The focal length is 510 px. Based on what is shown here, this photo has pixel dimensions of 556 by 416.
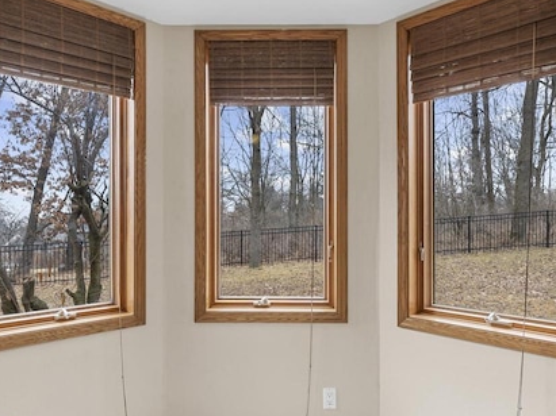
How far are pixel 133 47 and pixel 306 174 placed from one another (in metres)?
1.19

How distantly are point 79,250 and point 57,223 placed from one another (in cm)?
19

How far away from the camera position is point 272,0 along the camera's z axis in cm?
262

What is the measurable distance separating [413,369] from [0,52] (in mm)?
2533

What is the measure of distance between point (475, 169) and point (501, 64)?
0.53 m

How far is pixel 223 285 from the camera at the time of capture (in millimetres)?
3019

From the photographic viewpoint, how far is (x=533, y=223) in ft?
7.79

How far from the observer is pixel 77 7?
2.59 m

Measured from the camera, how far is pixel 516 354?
7.53 feet

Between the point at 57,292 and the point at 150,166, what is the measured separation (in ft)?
2.71

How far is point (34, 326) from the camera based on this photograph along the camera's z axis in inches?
96.1

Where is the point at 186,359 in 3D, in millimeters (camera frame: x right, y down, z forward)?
(-523, 867, 2901)

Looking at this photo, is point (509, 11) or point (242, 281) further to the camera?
point (242, 281)

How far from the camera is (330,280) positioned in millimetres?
2961

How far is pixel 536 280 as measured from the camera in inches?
92.7

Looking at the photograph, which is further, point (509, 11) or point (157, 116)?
point (157, 116)

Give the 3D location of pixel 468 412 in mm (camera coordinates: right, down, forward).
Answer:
(924, 993, 2459)

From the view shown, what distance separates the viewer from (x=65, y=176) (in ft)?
8.70

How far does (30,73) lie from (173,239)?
3.64ft

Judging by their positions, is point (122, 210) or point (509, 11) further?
point (122, 210)

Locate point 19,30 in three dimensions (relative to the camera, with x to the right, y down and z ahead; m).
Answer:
(-1.19, -0.82, 2.38)
